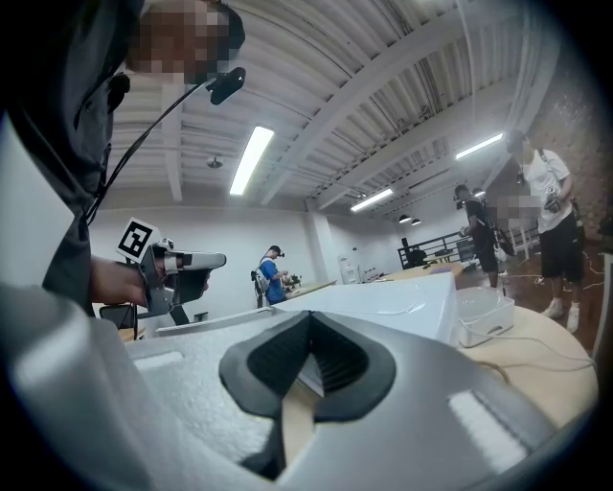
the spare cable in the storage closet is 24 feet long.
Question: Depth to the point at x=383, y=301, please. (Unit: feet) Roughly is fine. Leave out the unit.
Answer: 1

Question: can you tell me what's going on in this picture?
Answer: a fisheye view from a gripper in a big white room with metal ceiling beams, with someone close by on the left holding a device and a few other people standing around in the background.

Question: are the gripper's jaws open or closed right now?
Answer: slightly open, with the tips nearly touching

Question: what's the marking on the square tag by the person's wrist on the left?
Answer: a black and white blocky pattern

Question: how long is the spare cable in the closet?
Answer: 24 feet

